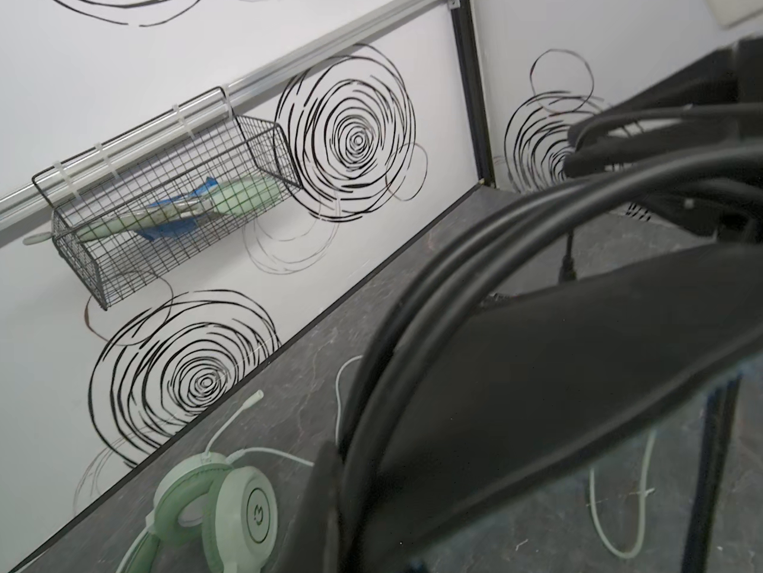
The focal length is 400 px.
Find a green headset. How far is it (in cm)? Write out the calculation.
Position in the image: (216, 500)
Edge pixels: (166, 475), (276, 530)
Size in the image = sqrt((276 - 166)**2 + (530 - 475)**2) = 123 px
Real size ~ 14.7 cm
Distance from the camera = focal length * real size / size in the image = 400 * 14.7 / 123 = 47.8 cm
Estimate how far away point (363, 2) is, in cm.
70.3
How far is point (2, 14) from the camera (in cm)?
45.1
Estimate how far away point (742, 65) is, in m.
0.185
